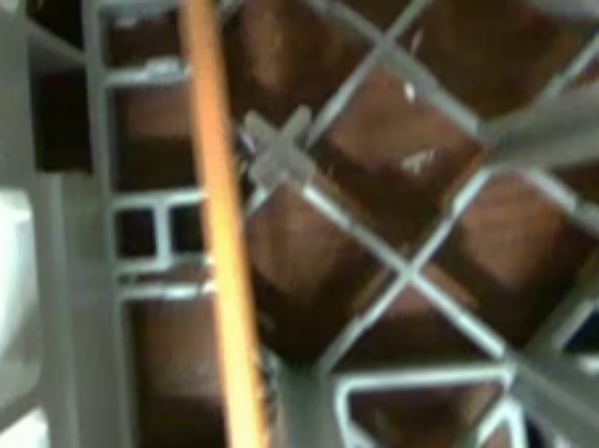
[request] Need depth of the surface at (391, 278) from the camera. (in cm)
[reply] 20.4 cm
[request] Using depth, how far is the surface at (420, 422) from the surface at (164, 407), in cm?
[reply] 6.3 cm
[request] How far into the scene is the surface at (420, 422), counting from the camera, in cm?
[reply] 21.6 cm
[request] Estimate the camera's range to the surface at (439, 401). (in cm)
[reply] 21.7 cm
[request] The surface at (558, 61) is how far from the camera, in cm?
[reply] 22.3 cm
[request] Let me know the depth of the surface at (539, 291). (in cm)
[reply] 22.4 cm
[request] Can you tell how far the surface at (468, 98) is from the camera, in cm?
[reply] 22.3 cm
